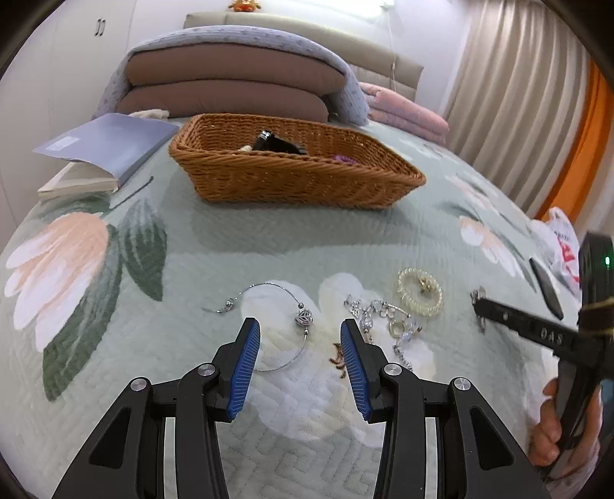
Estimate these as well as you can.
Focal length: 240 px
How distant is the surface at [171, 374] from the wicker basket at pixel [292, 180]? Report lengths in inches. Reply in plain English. The vector from the wicker basket at pixel [292, 180] to the surface at [171, 374] has a length of 7.4 in.
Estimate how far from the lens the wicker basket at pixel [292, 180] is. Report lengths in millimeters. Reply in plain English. Seen from the camera, the wicker basket at pixel [292, 180] lies at a depth of 216 mm.
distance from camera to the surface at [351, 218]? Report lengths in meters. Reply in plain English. The distance from the camera to the surface at [351, 218] is 0.252 m.
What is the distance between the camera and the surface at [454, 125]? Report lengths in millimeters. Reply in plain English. In this image, the depth of the surface at [454, 125] is roughly 1585 mm.
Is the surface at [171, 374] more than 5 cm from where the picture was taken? Yes
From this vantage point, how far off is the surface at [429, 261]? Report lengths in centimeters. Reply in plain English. The surface at [429, 261] appears at a camera distance of 23.3 cm.
